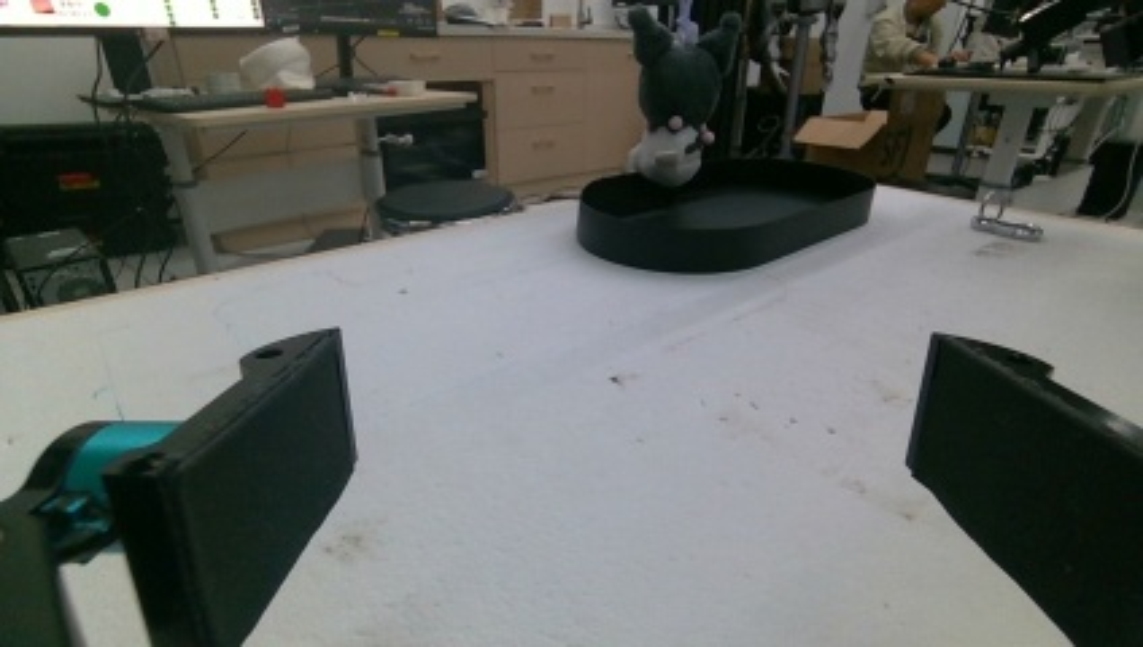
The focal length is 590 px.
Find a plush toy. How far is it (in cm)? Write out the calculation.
Location: (683, 66)
Edge pixels: (671, 185), (683, 43)
Span in pixels = sqrt((683 - 671)^2 + (185 - 43)^2) = 143 px
Real span: about 11.0 cm
Distance from the camera = focal length * real span / span in pixels = 590 * 11.0 / 143 = 45.4 cm
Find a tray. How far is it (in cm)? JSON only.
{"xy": [680, 233], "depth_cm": 36.8}
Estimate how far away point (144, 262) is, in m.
2.17
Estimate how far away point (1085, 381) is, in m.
0.26
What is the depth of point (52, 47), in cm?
217.5
